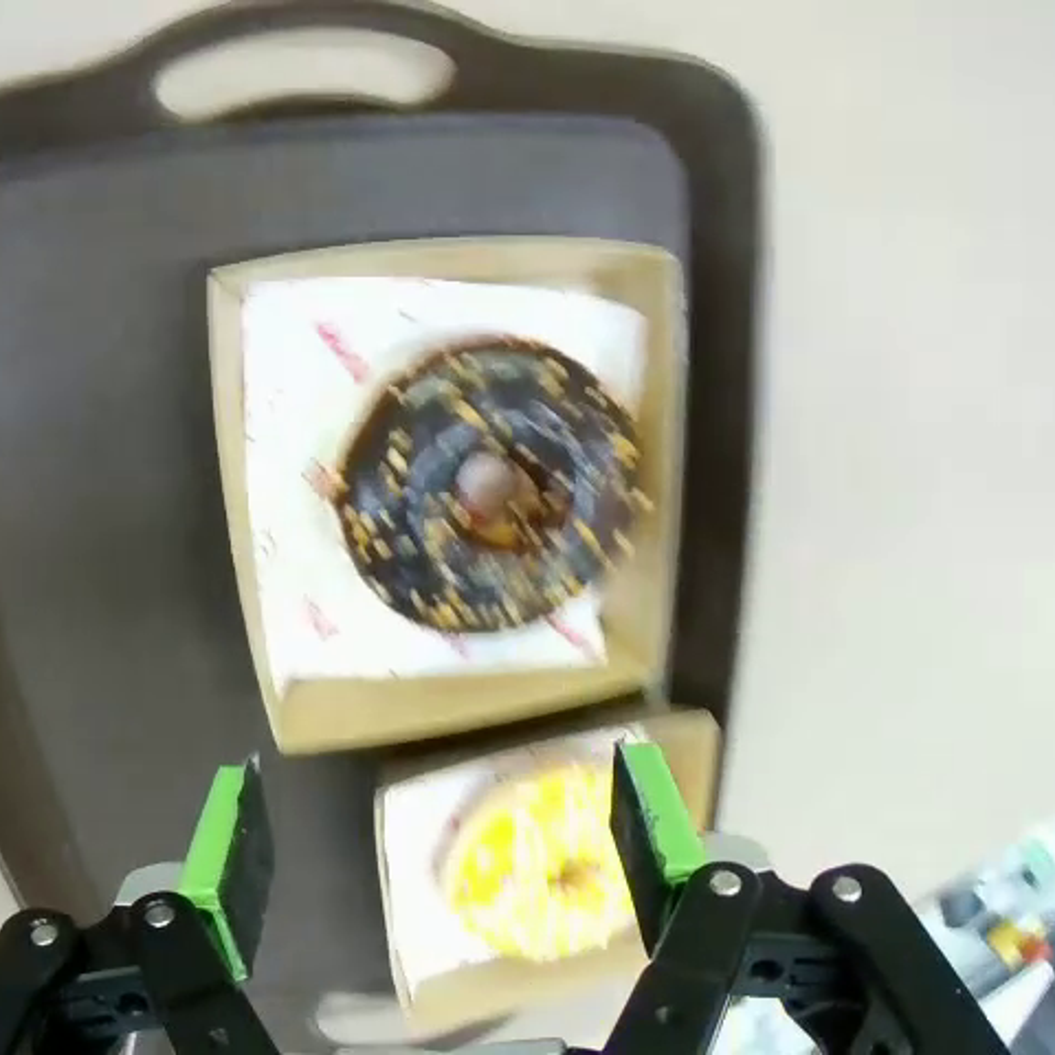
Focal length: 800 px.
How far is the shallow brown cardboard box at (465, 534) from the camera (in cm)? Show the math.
Real span ≈ 15.6 cm
Opposite edges: (438, 240), (483, 726)
Span in pixels = √((483 - 438)² + (726 - 240)²) = 488 px
Depth = focal length × real span / span in pixels = 800 × 15.6 / 488 = 25.6 cm
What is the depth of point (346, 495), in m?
0.224
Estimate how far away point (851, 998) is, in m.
0.089
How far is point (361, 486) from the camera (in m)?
0.223
